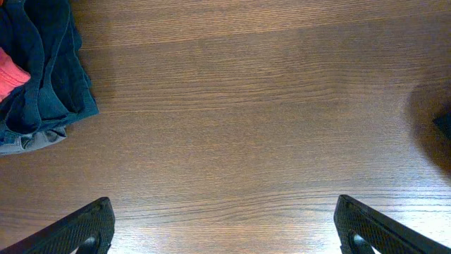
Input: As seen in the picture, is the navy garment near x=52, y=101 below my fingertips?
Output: no
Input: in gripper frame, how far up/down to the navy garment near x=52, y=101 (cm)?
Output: 2.7 centimeters down
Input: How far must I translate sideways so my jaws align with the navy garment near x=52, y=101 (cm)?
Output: 22.4 centimeters to the left
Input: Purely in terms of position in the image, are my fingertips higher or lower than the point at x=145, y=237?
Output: higher
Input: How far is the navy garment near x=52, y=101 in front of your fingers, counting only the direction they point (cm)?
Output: 20.7 centimeters
